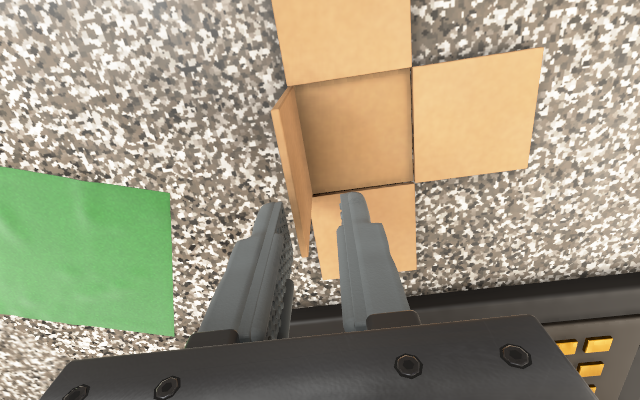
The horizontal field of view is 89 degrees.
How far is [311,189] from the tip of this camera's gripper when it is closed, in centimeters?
9.4

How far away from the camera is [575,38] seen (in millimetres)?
207

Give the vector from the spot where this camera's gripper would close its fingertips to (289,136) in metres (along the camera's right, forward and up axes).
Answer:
(-0.013, 0.011, 0.043)

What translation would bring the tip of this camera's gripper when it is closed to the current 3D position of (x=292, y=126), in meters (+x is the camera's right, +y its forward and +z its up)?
(-0.013, 0.028, 0.052)

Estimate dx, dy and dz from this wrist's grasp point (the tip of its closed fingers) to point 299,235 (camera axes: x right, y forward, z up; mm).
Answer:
(-9, 18, -7)

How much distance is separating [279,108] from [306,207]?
6.9 cm

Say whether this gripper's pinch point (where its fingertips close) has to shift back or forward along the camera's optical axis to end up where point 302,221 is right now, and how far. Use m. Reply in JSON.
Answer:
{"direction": "forward", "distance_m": 0.019}

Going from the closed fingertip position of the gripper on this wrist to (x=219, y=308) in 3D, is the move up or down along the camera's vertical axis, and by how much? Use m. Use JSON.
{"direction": "down", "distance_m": 0.019}

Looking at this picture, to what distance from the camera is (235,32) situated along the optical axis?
0.678ft

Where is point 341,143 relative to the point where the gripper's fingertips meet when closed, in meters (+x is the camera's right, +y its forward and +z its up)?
(0.017, 0.079, 0.051)

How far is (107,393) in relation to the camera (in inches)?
2.37

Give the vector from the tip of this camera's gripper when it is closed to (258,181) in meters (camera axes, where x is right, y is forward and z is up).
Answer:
(-0.045, 0.099, 0.025)

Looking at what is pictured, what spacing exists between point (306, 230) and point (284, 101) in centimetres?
7.0

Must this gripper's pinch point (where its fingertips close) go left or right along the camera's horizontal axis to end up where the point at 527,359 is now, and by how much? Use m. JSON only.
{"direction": "right", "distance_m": 0.036}

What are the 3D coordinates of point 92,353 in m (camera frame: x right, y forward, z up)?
(-0.234, 0.338, -0.158)

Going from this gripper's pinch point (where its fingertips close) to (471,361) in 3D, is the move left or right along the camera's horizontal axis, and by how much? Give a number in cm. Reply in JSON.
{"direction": "right", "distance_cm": 2.8}

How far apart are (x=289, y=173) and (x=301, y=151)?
0.057m

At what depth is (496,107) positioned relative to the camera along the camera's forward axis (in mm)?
216

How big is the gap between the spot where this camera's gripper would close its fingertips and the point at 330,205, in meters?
0.097

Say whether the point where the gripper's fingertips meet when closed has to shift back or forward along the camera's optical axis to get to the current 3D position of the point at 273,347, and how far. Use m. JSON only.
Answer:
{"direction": "back", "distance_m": 0.089}
